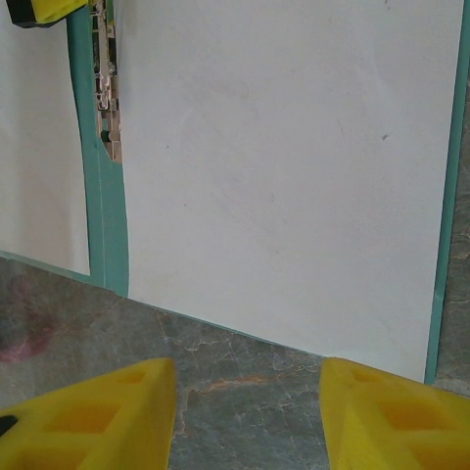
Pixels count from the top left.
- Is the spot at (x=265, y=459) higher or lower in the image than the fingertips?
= lower
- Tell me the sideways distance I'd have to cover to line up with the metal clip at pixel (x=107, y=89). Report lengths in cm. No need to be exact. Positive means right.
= -10
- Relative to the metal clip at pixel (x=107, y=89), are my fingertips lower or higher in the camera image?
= lower
